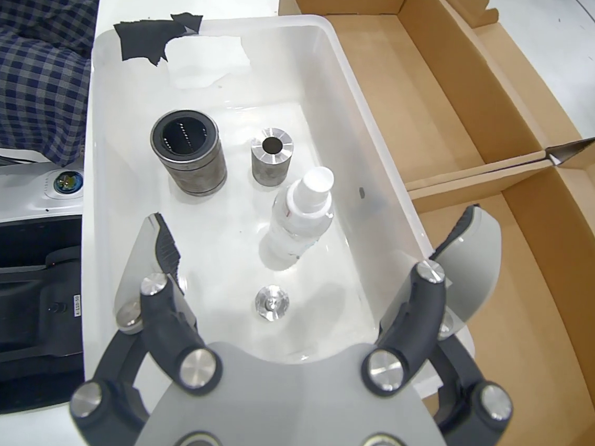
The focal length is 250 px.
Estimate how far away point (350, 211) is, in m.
0.246
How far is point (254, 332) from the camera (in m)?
0.213
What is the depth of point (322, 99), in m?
0.255
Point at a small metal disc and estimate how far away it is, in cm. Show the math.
Position in the image: (271, 301)
Opposite edges: (259, 290), (284, 315)
Apparent size = √((284 - 259)² + (315 - 290)²) = 35 px
Real size ≈ 3.1 cm
Depth = focal length × real size / apparent size = 250 × 3.1 / 35 = 22.1 cm
